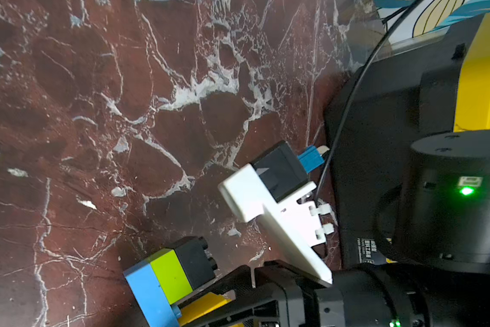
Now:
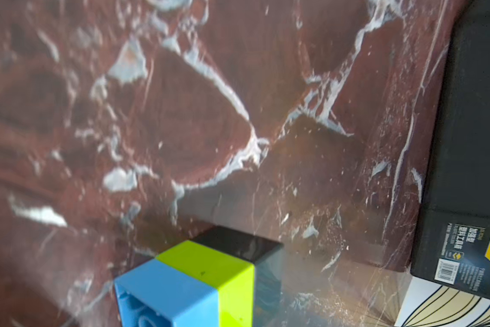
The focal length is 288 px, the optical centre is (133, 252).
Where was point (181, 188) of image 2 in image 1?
[147, 198]
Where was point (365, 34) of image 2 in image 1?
[250, 122]
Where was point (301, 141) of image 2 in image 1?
[216, 178]
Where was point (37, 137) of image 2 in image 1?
[87, 173]
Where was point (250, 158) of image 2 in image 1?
[184, 185]
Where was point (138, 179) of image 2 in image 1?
[126, 192]
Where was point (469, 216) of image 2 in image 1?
[368, 232]
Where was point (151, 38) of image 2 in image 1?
[130, 135]
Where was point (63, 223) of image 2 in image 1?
[95, 208]
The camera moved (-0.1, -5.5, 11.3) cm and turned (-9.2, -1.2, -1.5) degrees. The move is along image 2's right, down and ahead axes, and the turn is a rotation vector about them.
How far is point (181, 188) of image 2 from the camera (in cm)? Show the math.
Match in image 1: (147, 198)
Lens distortion: small
With the camera's turn undone = (147, 198) rotated by (9.2, 1.2, 1.5) degrees = (156, 149)
Disparity in y = 149 − 188 = -39 px
Pixels from centre = 149 − 252 = -103 px
Depth = (focal length × move down − pixels from centre × move ahead) ÷ disparity = (288 × (-5.5) − (-103) × 11.3) ÷ (-39) = (-1584 − (-1163.9)) ÷ (-39) = -420.1 ÷ (-39) = 10.8 cm
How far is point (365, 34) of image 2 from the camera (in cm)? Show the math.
Match in image 1: (250, 122)
Lens distortion: small, but non-square pixels can throw off triangulation
Depth by eye ≈ 16.7 cm
